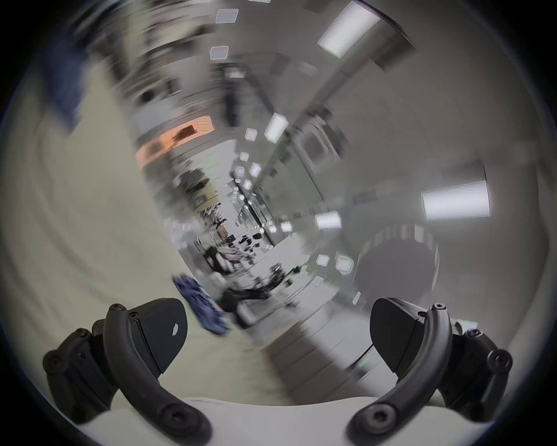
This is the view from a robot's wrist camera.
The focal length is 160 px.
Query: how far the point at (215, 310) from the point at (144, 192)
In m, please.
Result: 0.792 m
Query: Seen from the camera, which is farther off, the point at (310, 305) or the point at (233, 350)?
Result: the point at (310, 305)
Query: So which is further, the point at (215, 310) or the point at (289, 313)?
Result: the point at (289, 313)
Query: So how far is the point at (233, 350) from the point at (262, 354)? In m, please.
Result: 0.370 m
